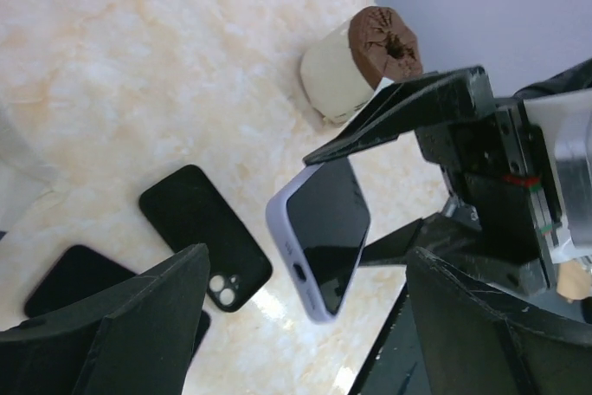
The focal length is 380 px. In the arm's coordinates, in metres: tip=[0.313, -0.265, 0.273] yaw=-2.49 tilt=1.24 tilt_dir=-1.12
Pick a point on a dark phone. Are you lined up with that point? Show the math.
Dark phone: at (191, 216)
Spot straight below the gripper: (166, 298)
Gap right in the image: about 0.014 m
Gap up in the image: about 0.082 m
Image right, in the arm's axes = (cos(yaw), sin(yaw)) = (cos(-2.49), sin(-2.49)) = (-0.795, -0.606)
Image up, in the arm's axes = (-sin(yaw), cos(yaw)) = (0.606, -0.795)
Move = gap right * image right + gap up * image up = 0.014 * (-0.795, -0.606) + 0.082 * (0.606, -0.795) = (0.039, -0.074) m
Target = tip + move = (0.313, -0.265) + (0.039, -0.074) = (0.352, -0.339) m
Distance to move = sqrt(0.039^2 + (-0.074)^2) = 0.084 m
Lined up (within 0.02 m)? 0.084 >= 0.02, so no
